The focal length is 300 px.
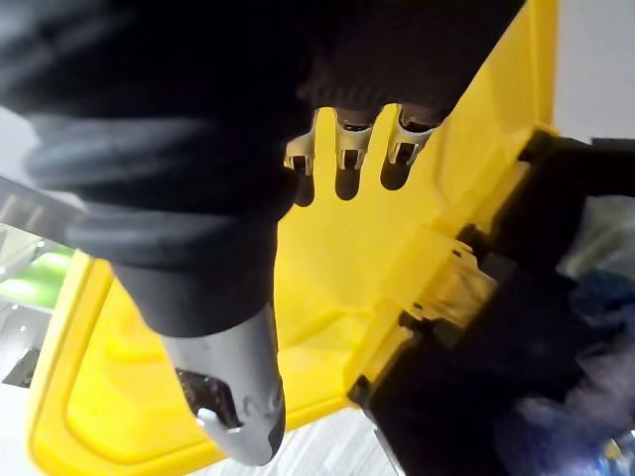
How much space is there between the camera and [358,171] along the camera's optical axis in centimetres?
15.2

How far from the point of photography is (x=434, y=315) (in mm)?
388

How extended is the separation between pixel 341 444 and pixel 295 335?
1.914 ft

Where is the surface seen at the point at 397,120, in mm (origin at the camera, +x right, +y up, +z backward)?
(34, 49, -116)

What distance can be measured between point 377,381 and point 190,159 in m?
0.40

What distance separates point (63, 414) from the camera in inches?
7.03

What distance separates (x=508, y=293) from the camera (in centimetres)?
37.7

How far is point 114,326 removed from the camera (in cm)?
18.2

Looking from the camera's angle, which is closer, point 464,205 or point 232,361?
point 232,361

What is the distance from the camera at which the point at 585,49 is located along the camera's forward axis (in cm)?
36.6

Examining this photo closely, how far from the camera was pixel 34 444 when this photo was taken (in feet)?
0.57

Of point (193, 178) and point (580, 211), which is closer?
point (193, 178)

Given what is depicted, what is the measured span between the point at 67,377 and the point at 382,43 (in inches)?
8.66

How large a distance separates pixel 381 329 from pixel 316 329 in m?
0.10

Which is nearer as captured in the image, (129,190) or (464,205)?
(129,190)

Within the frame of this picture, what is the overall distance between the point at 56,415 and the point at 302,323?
0.20 m

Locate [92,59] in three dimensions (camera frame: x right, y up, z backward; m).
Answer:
(-0.027, 0.024, -0.037)

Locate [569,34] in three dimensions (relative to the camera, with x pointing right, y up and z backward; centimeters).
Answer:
(31.1, 25.5, -34.9)

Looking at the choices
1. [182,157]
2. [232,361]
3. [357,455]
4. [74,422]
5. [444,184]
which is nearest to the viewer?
[182,157]

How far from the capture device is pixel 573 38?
0.35 m

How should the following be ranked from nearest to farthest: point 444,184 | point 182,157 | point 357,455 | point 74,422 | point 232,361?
point 182,157, point 232,361, point 74,422, point 444,184, point 357,455

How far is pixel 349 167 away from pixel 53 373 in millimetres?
194

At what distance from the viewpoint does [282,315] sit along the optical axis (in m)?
0.30
